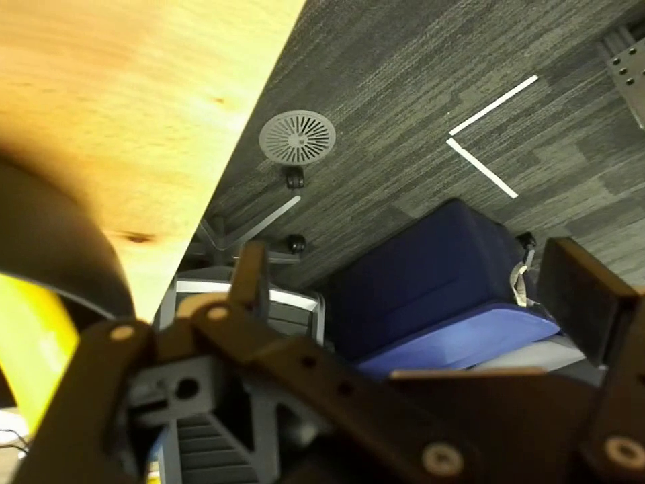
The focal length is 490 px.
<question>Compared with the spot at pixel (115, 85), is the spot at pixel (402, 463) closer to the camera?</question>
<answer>Yep</answer>
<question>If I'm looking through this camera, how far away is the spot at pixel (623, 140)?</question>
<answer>I'd estimate 1267mm.</answer>
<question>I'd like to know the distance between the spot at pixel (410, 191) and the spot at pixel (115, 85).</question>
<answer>About 1188mm apart.</answer>
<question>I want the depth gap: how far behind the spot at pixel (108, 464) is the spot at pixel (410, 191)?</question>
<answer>Close to 1272mm.</answer>
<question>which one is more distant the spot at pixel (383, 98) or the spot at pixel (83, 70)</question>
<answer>It would be the spot at pixel (383, 98).</answer>
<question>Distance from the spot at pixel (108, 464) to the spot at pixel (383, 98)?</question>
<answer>roughly 1078mm</answer>
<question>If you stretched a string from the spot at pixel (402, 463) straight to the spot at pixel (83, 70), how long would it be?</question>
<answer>About 193mm, straight-line.</answer>
